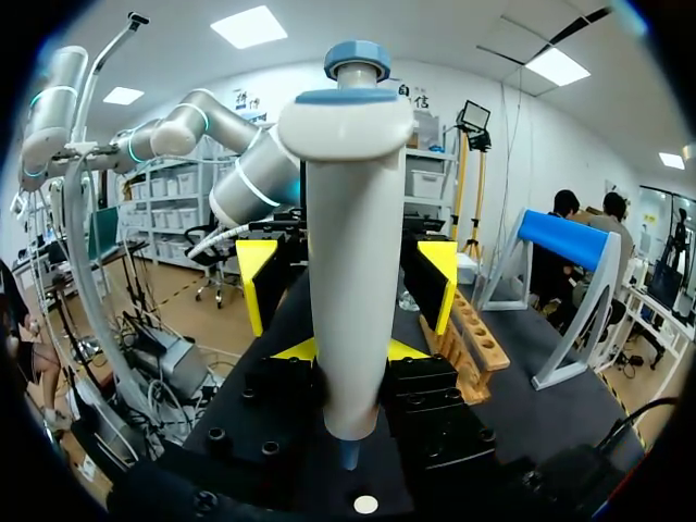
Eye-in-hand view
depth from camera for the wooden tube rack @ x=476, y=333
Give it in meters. 0.29
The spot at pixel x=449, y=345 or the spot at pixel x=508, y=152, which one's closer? spot at pixel x=449, y=345
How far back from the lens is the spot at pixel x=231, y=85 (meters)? 2.12
